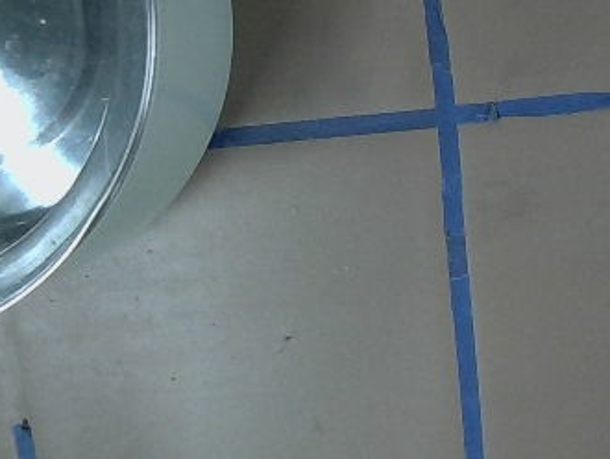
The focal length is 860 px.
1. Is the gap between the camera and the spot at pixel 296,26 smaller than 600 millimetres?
Yes.
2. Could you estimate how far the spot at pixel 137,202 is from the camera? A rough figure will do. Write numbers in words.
Three hundred eighty-eight millimetres.
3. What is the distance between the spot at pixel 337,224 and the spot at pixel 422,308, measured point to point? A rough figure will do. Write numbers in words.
Sixty-three millimetres.
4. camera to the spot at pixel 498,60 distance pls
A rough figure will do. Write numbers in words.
Four hundred eighteen millimetres.
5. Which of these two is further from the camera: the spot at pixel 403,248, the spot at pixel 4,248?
The spot at pixel 403,248.
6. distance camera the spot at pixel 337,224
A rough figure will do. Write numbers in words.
Four hundred forty-eight millimetres.
